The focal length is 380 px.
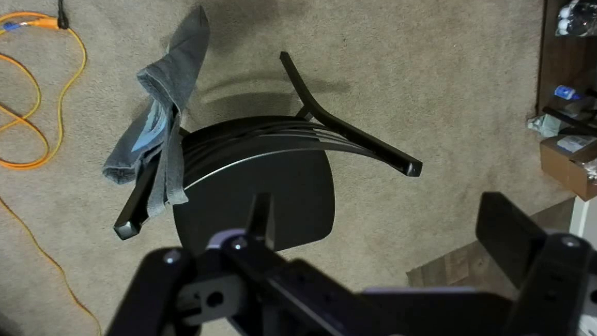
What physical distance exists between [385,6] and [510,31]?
0.589 meters

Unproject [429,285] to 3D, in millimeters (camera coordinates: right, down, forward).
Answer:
(804, 724, 2300)

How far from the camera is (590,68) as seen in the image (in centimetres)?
171.7

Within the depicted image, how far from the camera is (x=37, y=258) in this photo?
149.4cm

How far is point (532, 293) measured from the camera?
8.4cm

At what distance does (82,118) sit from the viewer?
1.278 metres

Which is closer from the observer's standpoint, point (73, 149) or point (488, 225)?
point (488, 225)

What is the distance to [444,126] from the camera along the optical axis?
1.700 m

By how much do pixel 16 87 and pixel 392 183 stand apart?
4.832ft

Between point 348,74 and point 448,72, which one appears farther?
point 448,72

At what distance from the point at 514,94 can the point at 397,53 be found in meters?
0.662

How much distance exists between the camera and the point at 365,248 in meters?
1.967

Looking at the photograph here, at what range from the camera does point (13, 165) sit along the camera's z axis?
1290 millimetres

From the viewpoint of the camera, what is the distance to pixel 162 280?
0.323ft

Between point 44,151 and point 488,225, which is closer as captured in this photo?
point 488,225

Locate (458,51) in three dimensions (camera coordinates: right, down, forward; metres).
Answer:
(0.650, -0.473, 1.527)

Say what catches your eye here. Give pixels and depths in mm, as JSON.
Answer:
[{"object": "black chair", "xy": [295, 193], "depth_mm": 1070}]

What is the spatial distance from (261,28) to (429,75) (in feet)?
2.358
